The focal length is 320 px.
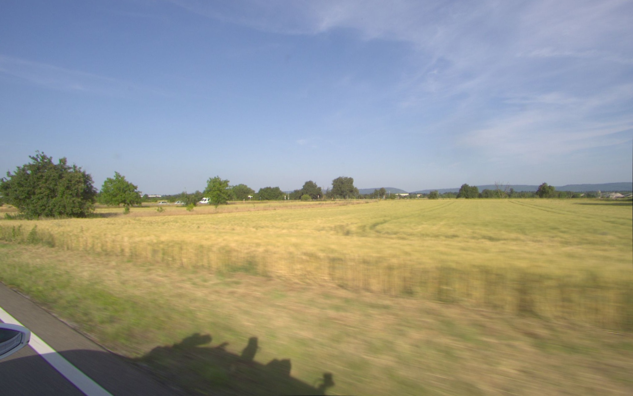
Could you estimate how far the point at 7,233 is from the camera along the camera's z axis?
52.3 feet

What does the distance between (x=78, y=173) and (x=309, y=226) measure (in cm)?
2376

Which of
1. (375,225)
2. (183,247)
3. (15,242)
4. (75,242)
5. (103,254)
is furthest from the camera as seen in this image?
(375,225)

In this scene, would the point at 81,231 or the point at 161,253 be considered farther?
the point at 81,231

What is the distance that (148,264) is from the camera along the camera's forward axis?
8.64 meters

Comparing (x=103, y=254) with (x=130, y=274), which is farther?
(x=103, y=254)

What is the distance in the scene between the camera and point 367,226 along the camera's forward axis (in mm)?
19073

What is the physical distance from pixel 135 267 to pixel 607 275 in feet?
30.9

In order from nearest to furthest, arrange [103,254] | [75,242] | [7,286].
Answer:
1. [7,286]
2. [103,254]
3. [75,242]

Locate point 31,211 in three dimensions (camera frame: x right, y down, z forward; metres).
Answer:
(-22.45, 0.53, 25.51)

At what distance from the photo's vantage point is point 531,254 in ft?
26.3

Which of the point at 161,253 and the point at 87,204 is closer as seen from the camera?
the point at 161,253

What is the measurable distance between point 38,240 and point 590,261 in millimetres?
18568

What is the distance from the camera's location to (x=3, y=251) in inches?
408

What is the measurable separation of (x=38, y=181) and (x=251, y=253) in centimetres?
2935

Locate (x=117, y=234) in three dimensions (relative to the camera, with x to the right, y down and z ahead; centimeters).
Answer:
(-700, 103, 1135)

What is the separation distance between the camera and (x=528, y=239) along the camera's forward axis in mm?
12453

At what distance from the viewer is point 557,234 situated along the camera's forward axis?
45.3 ft

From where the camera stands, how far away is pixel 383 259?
6.11 metres

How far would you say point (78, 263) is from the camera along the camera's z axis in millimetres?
8564

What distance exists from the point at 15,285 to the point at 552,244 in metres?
14.7

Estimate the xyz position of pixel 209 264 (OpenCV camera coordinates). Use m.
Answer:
(-2.73, 1.47, 8.20)

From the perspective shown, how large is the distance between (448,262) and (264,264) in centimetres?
387
